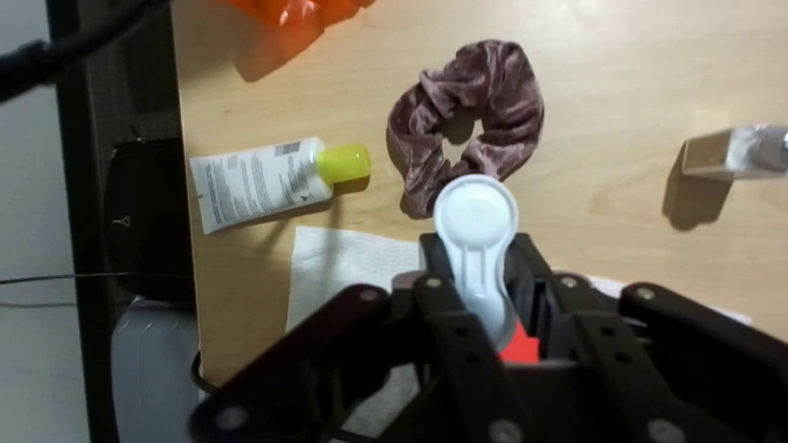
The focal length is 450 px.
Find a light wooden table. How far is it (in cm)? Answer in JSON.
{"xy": [615, 80], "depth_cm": 27.3}
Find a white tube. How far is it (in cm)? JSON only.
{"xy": [255, 185], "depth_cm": 29.0}
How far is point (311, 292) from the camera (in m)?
0.308
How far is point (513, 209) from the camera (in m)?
0.165
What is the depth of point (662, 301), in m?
0.117
